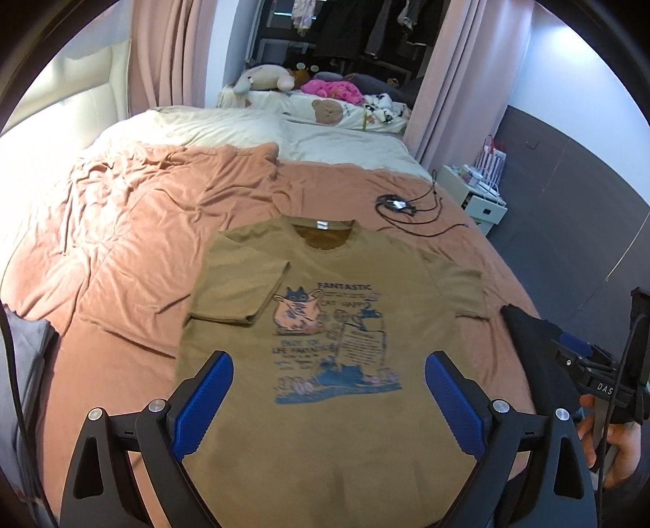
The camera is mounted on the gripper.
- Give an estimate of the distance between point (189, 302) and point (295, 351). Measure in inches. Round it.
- 8 inches.
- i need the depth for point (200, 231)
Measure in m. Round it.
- 0.53 metres.
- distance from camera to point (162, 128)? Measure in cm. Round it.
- 75 centimetres.
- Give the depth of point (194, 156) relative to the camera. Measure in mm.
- 713 millimetres.
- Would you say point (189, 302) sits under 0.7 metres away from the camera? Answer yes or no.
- Yes.
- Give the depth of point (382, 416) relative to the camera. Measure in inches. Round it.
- 13 inches.
